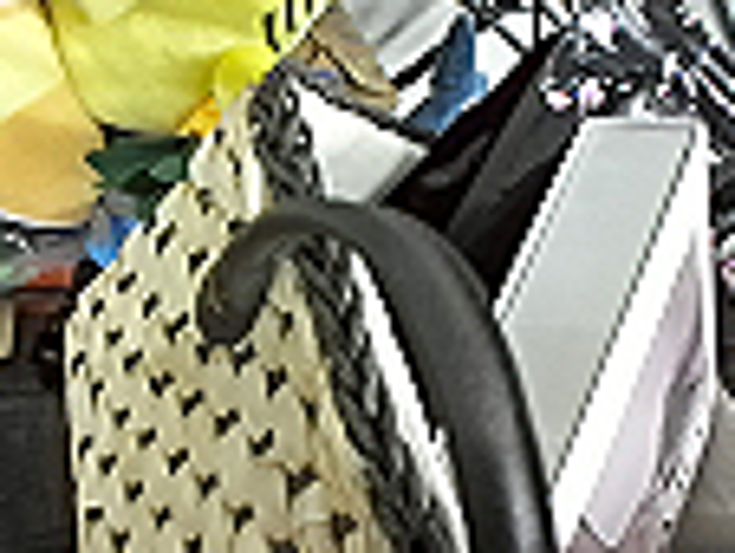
Prompt: Which is the more distant of point (295, 458) and the cream woven basket near (217, 471)?
Response: The cream woven basket near (217, 471)

Prompt: Which is the more distant of point (185, 361) and point (334, 315)?
Response: Point (185, 361)

Prompt: Which is the more distant of point (230, 348) and point (308, 543)?
Response: Point (230, 348)

Prompt: Is point (282, 530) less than 90 mm away from where the picture was taken? Return a boolean.
Response: False

Prompt: For this image, determine the depth of point (295, 354). Report lengths in millimeters. A rough figure will do.
Response: 152 mm

Prompt: Judging from the image, how far is point (185, 361) from the cream woven basket near (217, 471)? Report lengths in millimeters. A rough figure will do.
Response: 40 mm

